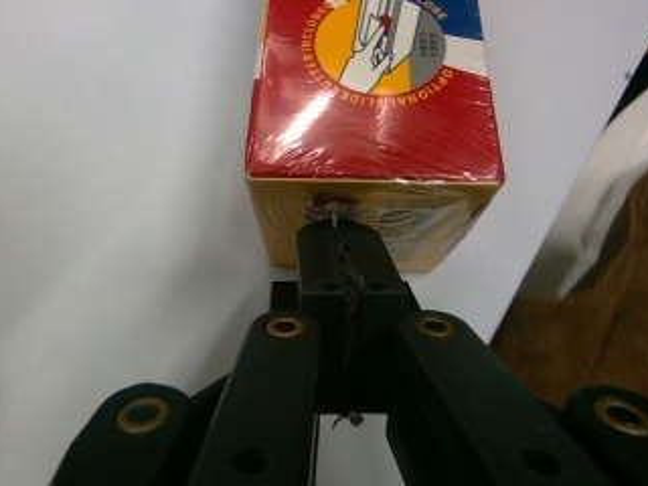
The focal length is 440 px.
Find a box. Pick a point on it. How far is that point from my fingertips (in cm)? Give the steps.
Where the fingertips would meet: pixel (331, 272), depth ≈ 11.4 cm
Box: pixel (371, 140), depth ≈ 9.6 cm
Ahead = object depth - fingertip depth = 9.6 - 11.4 = -1.8 cm
Right of the fingertips ≈ 0.7 cm
Down from the fingertips ≈ -3.0 cm
Straight-line distance = sqrt(ahead^2 + right^2 + down^2) = sqrt((-1.8)^2 + 0.7^2 + (-3.0)^2) = 3.6 cm
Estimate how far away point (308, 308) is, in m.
0.075
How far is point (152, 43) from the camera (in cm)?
17.5
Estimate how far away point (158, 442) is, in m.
0.053
